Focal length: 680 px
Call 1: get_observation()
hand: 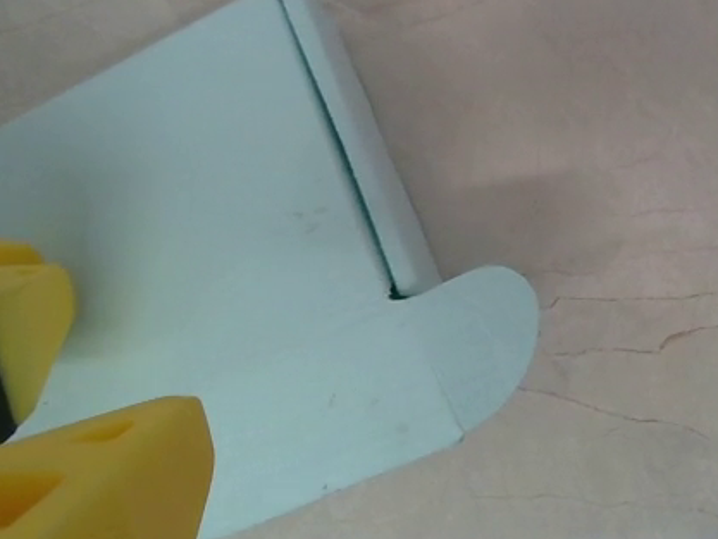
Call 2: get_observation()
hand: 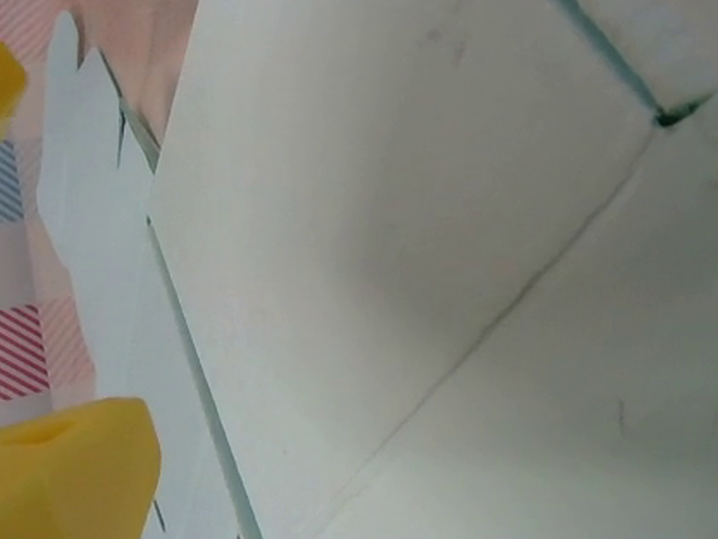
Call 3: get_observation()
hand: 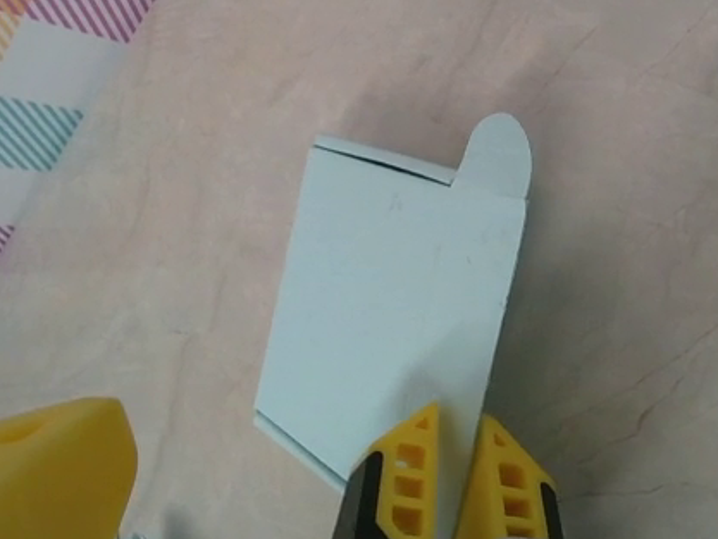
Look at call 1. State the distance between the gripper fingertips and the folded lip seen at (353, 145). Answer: It measures 11.2 centimeters.
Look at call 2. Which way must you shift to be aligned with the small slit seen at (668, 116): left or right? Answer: Should be right.
